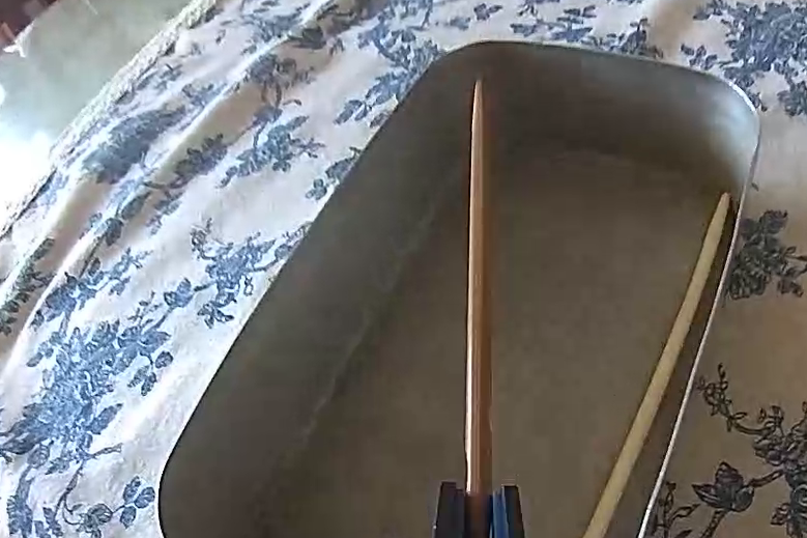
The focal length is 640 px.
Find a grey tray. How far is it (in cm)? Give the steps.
Pixel: (272, 314)
Edges: (274, 277), (676, 413)
Size in pixels = √((676 − 274)² + (413 − 277)²) = 424 px
Real size ≈ 13.2 cm
Distance from the camera = focal length × real size / size in pixels = 640 × 13.2 / 424 = 19.9 cm
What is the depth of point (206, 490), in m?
0.17
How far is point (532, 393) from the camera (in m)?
0.21
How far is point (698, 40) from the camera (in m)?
0.29
